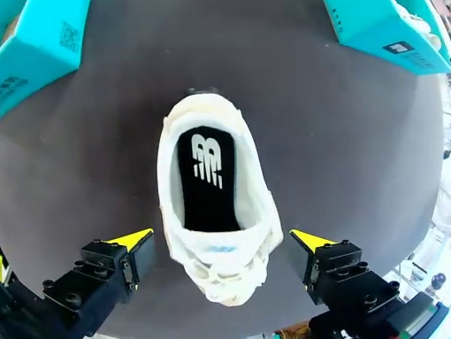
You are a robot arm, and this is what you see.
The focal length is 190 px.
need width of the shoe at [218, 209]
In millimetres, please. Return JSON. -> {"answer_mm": 91}
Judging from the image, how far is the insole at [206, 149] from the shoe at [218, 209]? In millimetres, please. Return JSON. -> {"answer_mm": 69}
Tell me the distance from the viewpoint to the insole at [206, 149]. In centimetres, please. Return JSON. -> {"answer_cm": 18.6}
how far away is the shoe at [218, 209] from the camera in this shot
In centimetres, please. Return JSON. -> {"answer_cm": 20.5}
